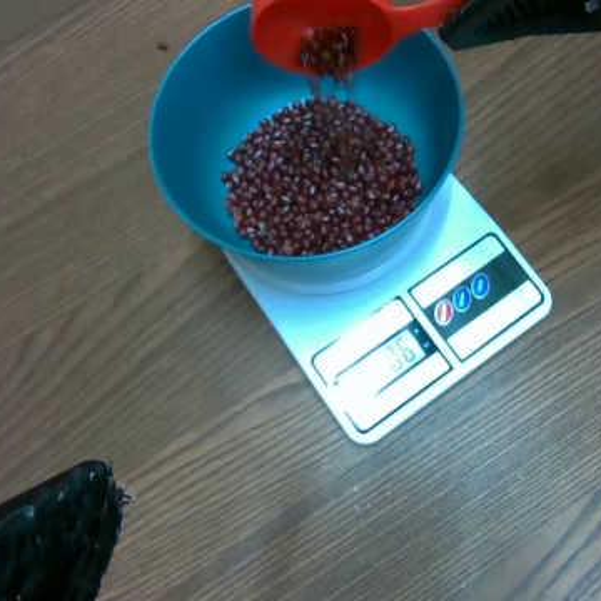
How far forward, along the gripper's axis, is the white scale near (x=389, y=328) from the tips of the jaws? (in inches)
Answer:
Roughly 8.7 in.
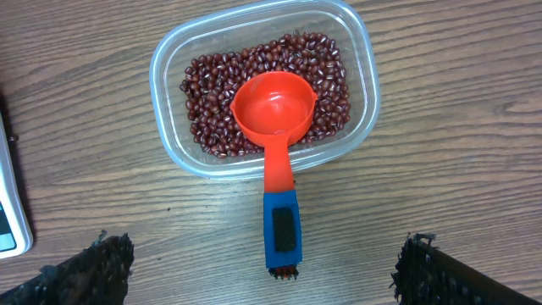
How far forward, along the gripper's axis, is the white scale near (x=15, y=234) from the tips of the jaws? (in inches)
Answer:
Roughly 5.2 in.
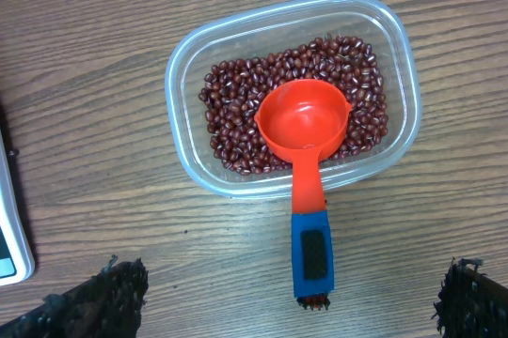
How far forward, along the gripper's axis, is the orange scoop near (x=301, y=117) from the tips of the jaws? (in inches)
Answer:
Roughly 6.3 in.
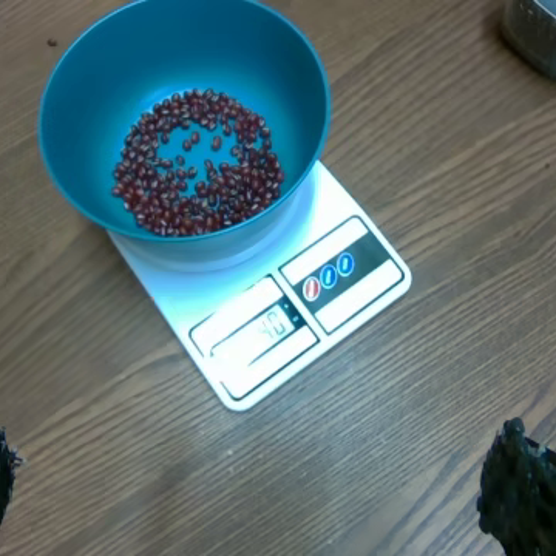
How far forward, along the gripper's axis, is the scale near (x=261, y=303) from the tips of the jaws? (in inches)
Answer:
Roughly 8.7 in.
